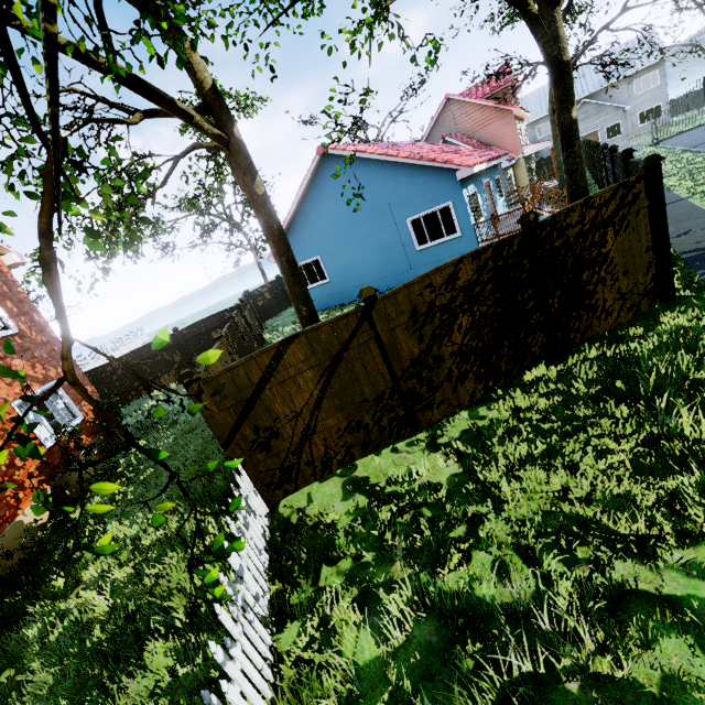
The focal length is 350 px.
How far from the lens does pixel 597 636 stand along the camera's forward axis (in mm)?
2680

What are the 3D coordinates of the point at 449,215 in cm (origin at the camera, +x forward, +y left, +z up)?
(1427, -395, 555)

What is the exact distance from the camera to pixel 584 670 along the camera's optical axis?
2.54 metres

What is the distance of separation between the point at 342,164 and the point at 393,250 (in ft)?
14.1

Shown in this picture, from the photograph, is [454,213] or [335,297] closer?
[454,213]

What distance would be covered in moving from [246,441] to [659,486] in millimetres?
5086

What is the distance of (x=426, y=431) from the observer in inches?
242

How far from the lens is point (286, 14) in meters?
8.30

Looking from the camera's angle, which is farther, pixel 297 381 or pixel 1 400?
pixel 1 400

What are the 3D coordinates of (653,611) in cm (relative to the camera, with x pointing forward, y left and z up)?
(269, -230, -198)

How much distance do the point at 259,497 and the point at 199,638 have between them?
1.77m

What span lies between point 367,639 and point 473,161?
1487 cm

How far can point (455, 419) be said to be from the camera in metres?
6.15

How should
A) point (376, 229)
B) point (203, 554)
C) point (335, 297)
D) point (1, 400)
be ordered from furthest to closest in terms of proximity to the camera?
point (335, 297) > point (376, 229) > point (1, 400) > point (203, 554)

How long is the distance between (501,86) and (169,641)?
1336 inches

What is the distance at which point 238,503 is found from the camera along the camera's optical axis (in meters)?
2.60

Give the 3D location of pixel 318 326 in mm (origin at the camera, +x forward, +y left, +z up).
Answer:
(5215, 497, 383)

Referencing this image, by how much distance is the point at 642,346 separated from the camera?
5.45 meters

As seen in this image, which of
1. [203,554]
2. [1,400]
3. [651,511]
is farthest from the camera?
[1,400]

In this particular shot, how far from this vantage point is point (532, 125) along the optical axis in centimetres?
4112

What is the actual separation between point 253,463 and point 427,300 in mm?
3717

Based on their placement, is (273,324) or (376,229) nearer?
(376,229)

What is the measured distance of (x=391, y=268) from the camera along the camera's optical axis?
16.5 m
